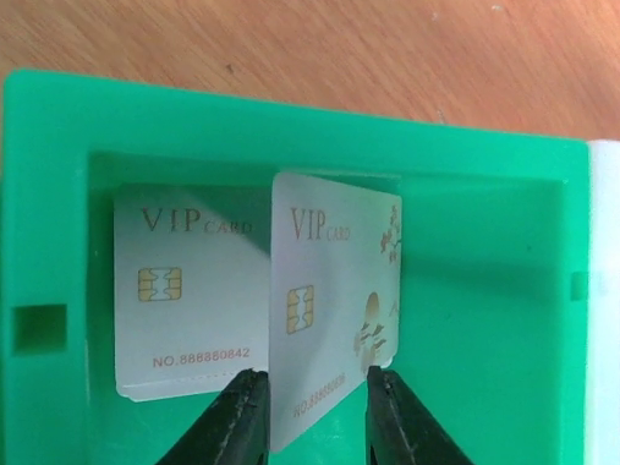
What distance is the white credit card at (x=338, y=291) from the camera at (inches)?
4.5
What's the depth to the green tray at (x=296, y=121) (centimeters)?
8.2
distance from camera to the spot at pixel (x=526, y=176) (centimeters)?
10.7
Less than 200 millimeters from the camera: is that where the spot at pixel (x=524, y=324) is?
Yes
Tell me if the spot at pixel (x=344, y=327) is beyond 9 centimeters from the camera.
Yes
